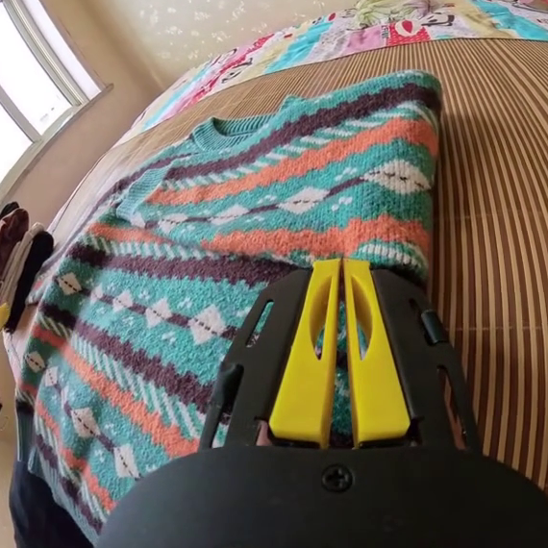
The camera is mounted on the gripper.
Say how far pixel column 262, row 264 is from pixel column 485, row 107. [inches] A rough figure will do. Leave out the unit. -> 12
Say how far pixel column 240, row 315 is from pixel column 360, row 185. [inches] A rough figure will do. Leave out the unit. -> 5
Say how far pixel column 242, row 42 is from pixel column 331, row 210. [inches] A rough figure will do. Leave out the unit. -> 63
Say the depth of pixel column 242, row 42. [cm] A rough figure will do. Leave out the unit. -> 120
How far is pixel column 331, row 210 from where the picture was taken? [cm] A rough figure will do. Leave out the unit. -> 19
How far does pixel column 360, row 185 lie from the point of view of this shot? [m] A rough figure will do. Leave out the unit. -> 0.18
